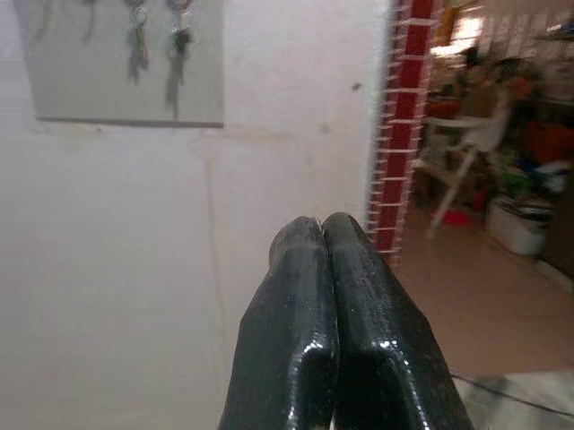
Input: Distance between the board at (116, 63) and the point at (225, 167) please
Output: 0.245 m
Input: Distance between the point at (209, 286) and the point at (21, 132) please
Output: 0.428 m
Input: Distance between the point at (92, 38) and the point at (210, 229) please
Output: 0.375 m
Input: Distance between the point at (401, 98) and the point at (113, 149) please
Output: 0.535 m
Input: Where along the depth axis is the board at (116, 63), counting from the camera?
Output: 0.598 m
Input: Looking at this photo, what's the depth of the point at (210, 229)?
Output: 0.724 m
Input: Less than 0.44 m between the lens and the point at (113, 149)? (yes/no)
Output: no
